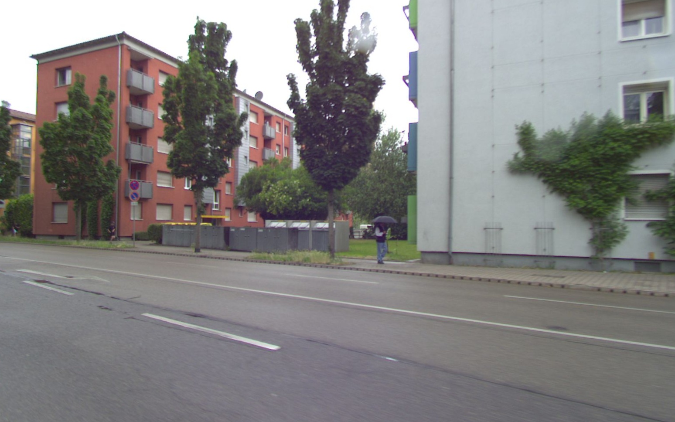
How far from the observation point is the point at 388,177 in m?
43.4

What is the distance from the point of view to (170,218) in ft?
120

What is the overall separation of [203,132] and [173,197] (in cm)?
1877

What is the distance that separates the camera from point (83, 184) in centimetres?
2700

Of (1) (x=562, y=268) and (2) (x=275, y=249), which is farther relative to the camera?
(2) (x=275, y=249)

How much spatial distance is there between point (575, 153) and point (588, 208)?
1.75 m

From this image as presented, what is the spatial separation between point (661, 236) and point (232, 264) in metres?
14.8

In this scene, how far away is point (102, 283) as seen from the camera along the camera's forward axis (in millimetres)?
10726

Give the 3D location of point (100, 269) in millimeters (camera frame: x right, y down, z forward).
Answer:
(-8425, 2008, 14814)

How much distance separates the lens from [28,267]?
15.1 meters

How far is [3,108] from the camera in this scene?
36157mm

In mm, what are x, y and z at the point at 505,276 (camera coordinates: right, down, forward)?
(4903, 1864, 13286)

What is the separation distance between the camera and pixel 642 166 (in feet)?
46.6

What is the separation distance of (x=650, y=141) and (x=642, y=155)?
0.48 metres

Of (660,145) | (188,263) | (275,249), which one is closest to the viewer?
(660,145)

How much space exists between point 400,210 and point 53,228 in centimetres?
3078

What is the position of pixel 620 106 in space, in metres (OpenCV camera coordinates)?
(8.85, -3.20, 14.46)

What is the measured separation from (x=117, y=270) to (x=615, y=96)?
676 inches

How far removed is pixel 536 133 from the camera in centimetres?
1527

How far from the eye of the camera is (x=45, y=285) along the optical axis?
416 inches

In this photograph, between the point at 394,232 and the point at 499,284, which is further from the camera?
the point at 394,232

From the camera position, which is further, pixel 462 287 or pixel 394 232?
pixel 394 232

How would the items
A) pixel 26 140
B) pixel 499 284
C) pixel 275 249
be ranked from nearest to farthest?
1. pixel 499 284
2. pixel 275 249
3. pixel 26 140
